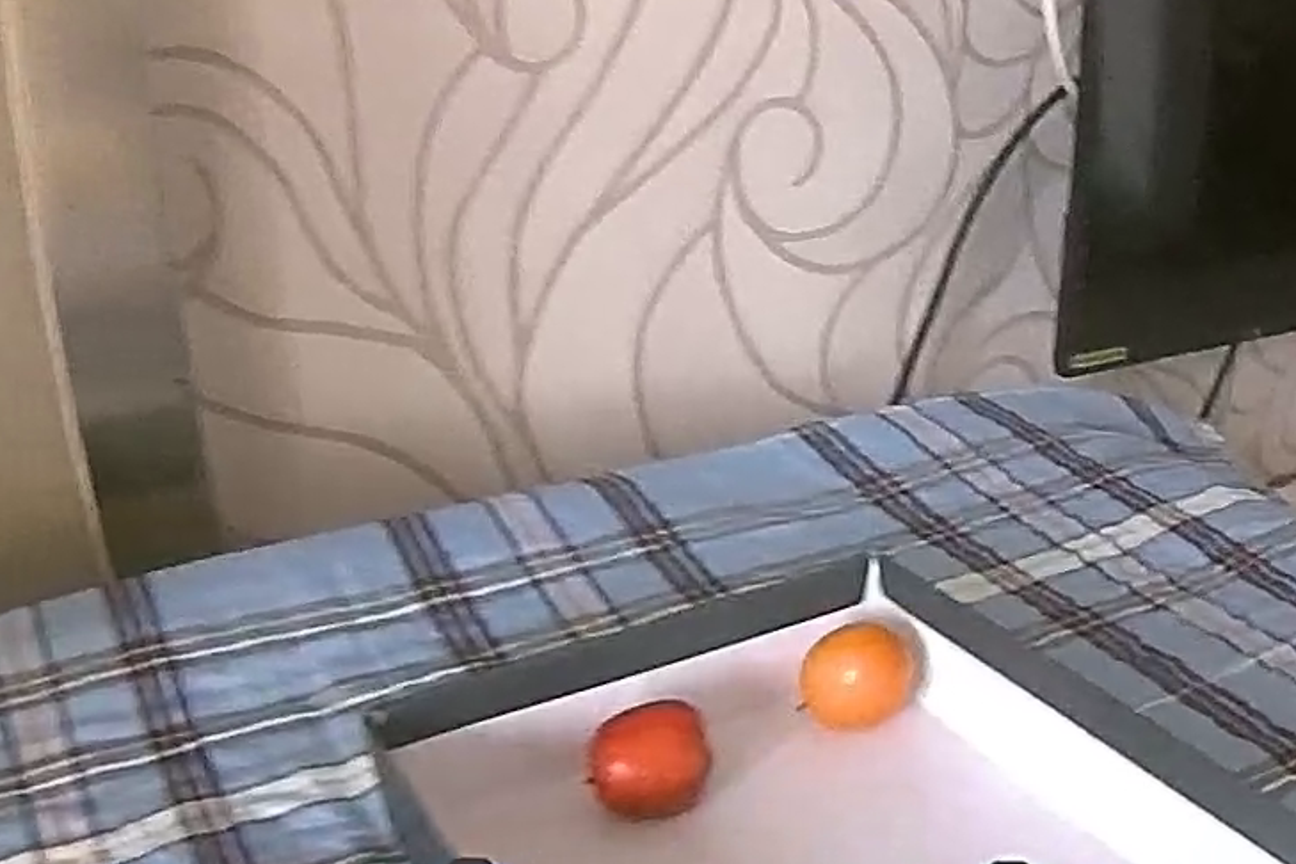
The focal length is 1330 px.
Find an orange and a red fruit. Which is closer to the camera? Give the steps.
Orange: pixel (857, 672), depth ≈ 39.5 cm
Red fruit: pixel (651, 760), depth ≈ 35.4 cm
Comparison: 35.4 < 39.5
Answer: red fruit
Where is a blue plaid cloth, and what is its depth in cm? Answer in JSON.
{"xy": [127, 784], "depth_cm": 37.7}
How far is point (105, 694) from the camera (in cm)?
40.1
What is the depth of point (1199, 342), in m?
0.770
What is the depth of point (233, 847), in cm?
35.6
